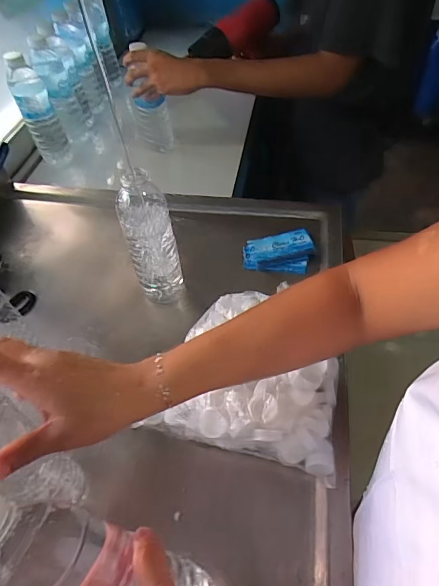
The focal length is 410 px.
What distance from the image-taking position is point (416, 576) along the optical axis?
0.231m

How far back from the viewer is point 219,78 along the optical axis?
0.734m

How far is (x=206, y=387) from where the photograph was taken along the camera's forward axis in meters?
0.367

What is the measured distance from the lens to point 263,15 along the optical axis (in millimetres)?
884

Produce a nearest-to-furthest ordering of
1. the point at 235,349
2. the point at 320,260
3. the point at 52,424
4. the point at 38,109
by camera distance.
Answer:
1. the point at 52,424
2. the point at 235,349
3. the point at 320,260
4. the point at 38,109

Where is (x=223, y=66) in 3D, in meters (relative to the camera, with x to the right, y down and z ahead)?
(0.015, -0.394, 0.717)

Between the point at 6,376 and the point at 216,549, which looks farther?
the point at 216,549

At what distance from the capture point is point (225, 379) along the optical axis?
37.2cm

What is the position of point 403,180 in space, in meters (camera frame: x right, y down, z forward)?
(0.960, -0.581, 1.999)

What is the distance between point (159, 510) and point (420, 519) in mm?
303

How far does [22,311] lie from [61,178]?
40.1cm

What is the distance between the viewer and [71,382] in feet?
1.119

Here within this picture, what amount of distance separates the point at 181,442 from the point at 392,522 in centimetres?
27.9

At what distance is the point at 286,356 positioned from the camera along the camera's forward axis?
0.376 meters

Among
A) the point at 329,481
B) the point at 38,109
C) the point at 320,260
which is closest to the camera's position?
the point at 329,481

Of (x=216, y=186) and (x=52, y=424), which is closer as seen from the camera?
(x=52, y=424)

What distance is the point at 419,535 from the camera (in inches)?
9.44

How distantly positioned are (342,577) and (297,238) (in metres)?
0.450

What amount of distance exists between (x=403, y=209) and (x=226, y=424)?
1.845 m

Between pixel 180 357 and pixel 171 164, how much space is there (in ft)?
2.226

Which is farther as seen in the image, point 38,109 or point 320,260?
point 38,109

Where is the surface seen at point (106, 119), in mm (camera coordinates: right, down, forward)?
(-263, -428, 1061)

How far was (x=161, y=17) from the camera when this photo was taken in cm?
133.1
